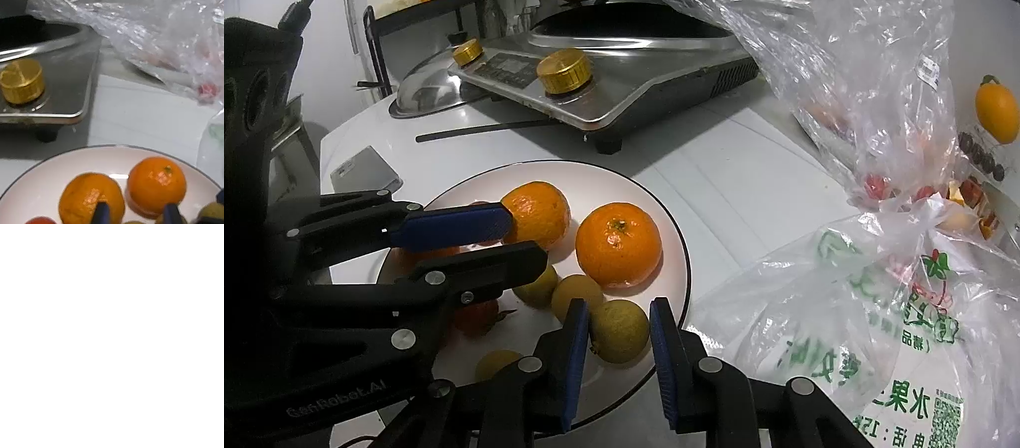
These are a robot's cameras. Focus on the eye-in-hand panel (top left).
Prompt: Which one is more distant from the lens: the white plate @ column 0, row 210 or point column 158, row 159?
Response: Point column 158, row 159, by depth.

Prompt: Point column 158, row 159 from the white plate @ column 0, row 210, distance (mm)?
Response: That's roughly 118 mm.

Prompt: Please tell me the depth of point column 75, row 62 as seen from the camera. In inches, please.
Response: It's 9.6 in away.

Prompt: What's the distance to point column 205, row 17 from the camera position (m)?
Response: Point column 205, row 17 sits about 0.338 m away.

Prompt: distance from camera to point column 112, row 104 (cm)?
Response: That's 33.2 cm.

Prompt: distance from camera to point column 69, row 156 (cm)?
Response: It's 18.1 cm away.

